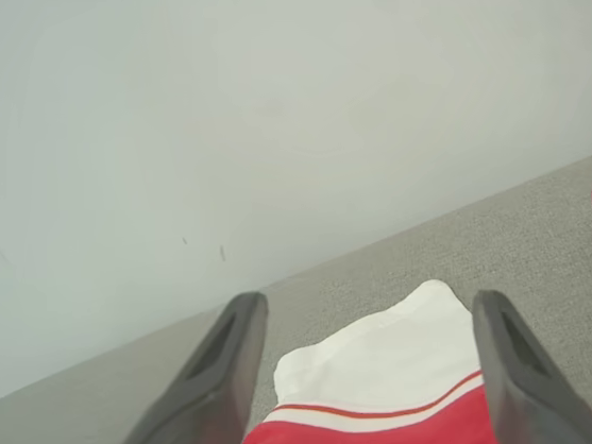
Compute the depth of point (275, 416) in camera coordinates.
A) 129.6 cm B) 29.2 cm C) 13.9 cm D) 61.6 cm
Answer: B) 29.2 cm
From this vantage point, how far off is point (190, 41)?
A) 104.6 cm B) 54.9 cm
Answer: B) 54.9 cm
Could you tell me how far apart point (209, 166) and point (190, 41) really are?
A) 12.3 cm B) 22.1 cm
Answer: A) 12.3 cm
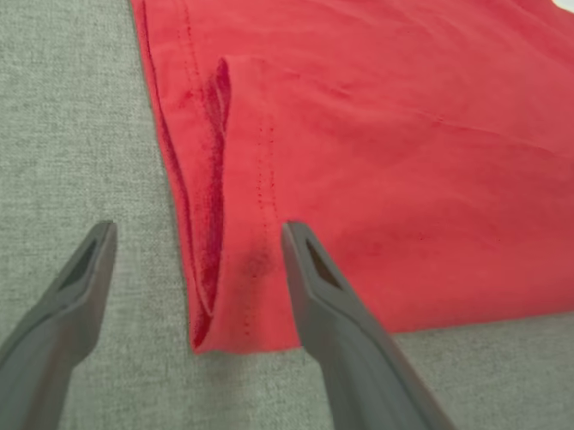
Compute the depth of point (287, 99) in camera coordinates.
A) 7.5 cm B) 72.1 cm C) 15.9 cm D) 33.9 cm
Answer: C) 15.9 cm
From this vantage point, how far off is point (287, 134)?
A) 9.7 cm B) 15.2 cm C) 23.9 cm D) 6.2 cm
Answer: B) 15.2 cm
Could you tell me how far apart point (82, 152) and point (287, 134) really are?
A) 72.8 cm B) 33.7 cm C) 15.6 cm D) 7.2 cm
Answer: D) 7.2 cm
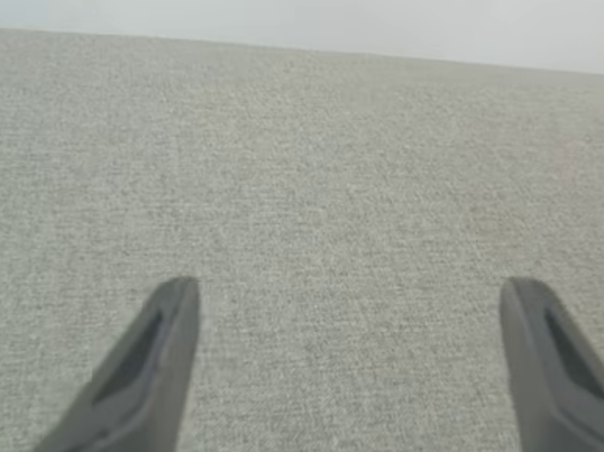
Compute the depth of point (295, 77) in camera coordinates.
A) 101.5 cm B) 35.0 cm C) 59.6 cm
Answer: B) 35.0 cm
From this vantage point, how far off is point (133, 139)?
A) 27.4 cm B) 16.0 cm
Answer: A) 27.4 cm
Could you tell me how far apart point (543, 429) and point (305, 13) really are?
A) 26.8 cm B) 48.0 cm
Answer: B) 48.0 cm
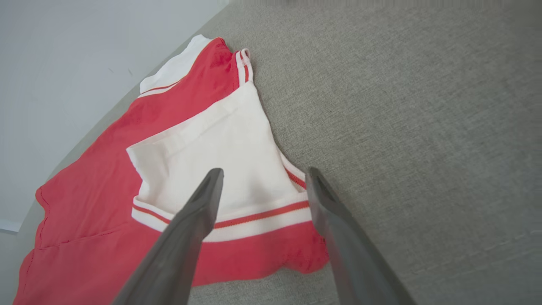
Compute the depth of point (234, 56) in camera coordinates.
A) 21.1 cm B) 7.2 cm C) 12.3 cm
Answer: A) 21.1 cm
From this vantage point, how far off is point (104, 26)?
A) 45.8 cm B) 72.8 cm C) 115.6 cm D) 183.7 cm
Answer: A) 45.8 cm
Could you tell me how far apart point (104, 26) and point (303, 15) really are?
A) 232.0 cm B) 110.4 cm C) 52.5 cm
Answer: C) 52.5 cm
